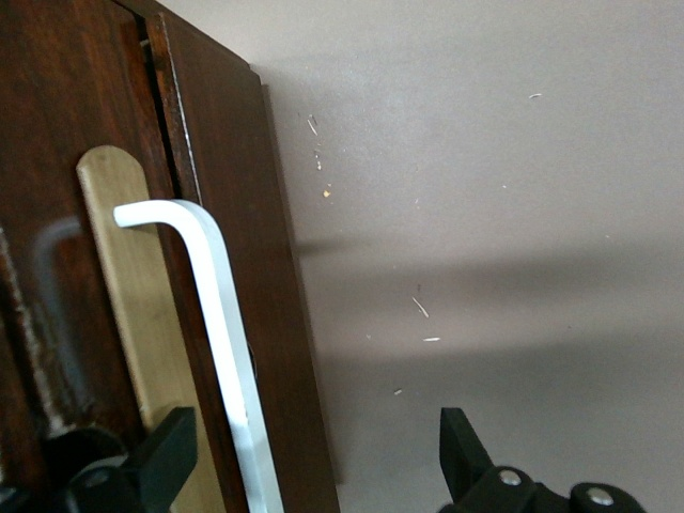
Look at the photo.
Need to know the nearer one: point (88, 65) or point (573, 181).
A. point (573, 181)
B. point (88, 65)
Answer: B
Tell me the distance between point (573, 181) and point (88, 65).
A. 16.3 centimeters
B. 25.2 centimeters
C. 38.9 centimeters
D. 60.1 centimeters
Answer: B
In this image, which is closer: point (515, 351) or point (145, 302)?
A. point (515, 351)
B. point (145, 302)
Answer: B
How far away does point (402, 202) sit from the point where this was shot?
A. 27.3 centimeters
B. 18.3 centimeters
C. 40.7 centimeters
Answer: A
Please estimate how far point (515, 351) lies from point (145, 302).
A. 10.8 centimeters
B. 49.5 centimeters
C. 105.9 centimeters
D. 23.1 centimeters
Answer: D
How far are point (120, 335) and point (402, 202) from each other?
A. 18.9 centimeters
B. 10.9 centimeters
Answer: A
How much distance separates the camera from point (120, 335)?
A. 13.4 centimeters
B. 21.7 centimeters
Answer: A
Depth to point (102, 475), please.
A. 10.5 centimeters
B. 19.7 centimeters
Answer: A
